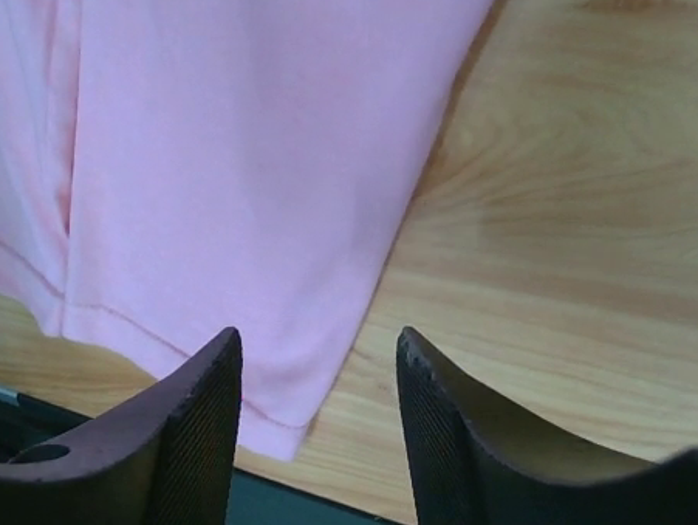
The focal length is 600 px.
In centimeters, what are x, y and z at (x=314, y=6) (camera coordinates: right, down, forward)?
(-0.9, -6.7, 15.8)

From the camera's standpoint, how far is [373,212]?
0.181 meters

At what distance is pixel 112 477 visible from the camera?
6.3 centimetres

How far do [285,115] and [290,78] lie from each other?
0.011 metres

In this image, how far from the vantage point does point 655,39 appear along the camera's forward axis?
0.131 m

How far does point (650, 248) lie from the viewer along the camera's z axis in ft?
0.500

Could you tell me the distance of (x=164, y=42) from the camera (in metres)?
0.183

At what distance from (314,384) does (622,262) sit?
0.391ft

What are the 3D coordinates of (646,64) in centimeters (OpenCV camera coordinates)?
(6.5, -4.3, 13.4)

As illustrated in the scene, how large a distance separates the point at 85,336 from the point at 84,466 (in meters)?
0.221

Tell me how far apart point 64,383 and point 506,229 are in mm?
257

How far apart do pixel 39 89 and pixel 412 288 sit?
0.154m

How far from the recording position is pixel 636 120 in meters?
0.140

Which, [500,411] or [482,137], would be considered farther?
[482,137]

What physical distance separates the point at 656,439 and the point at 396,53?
0.133m

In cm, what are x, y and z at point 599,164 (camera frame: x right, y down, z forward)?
(6.1, -2.4, 14.8)

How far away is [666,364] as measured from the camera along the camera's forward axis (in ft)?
0.543

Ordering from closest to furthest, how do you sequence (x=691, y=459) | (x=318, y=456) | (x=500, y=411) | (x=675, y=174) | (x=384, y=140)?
(x=691, y=459)
(x=500, y=411)
(x=675, y=174)
(x=384, y=140)
(x=318, y=456)

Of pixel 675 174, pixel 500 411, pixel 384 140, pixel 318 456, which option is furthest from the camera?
pixel 318 456

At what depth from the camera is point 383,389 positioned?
216mm

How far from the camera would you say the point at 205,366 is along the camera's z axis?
119mm

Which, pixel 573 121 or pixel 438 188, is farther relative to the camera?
pixel 438 188

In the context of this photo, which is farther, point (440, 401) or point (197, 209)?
point (197, 209)
